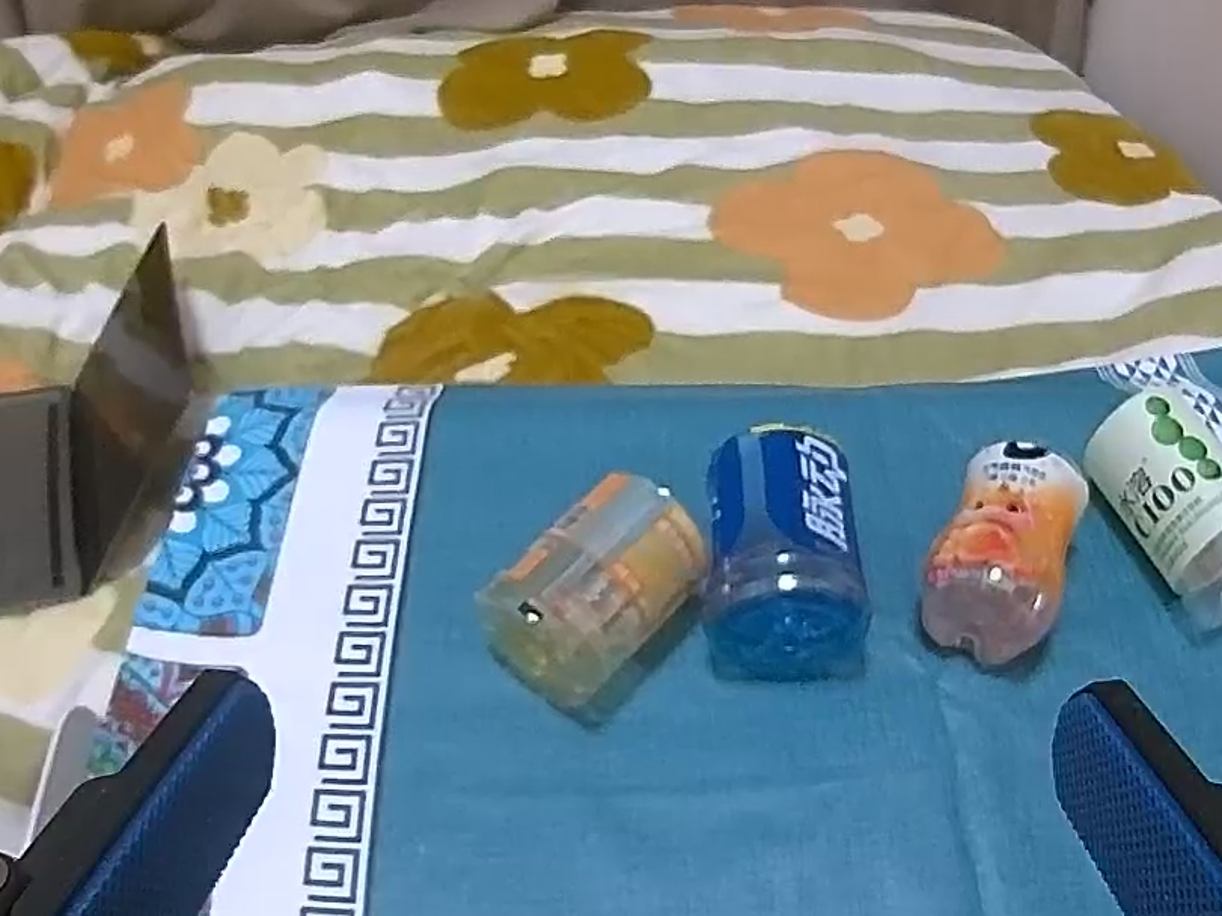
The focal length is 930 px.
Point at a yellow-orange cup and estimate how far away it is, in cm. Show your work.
Pixel: (591, 588)
Opposite edges: (512, 674), (681, 505)
Apparent size = sqrt((681 - 512)^2 + (674 - 505)^2) = 239 px
Real size: about 9.2 cm
Distance from the camera = focal length * real size / apparent size = 930 * 9.2 / 239 = 35.8 cm
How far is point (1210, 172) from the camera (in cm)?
119.8
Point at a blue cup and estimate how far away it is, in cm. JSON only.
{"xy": [785, 550], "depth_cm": 32.8}
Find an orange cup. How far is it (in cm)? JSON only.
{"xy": [995, 550], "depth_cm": 33.6}
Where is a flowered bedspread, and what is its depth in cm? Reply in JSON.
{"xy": [601, 172], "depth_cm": 93.1}
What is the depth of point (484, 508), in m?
0.421
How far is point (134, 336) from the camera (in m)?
0.739
